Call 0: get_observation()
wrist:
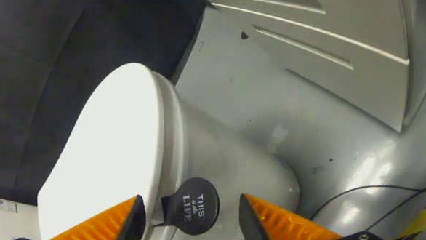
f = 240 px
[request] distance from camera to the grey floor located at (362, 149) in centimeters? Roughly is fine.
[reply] 41cm.
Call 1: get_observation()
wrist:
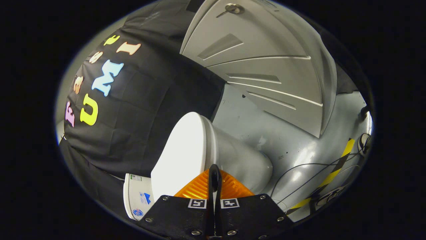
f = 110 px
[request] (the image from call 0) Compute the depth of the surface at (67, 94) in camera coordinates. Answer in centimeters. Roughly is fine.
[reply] 82cm.
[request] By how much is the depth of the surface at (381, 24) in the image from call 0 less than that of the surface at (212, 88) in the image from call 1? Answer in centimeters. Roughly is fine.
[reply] 90cm.
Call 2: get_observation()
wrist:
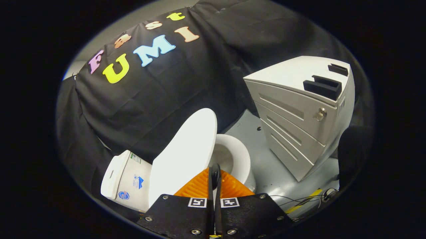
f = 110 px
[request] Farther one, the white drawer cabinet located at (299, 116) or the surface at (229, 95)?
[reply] The surface at (229, 95).
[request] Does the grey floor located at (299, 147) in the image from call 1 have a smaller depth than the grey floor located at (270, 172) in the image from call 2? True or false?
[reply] True.
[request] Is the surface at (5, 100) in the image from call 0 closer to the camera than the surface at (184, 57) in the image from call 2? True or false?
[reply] True.
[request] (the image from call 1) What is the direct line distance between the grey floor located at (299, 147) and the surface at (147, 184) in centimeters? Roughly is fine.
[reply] 69cm.
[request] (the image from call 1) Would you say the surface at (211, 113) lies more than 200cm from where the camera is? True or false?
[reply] False.
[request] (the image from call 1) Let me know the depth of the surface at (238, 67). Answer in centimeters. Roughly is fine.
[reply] 21cm.
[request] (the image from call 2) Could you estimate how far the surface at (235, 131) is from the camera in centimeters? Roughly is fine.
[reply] 95cm.
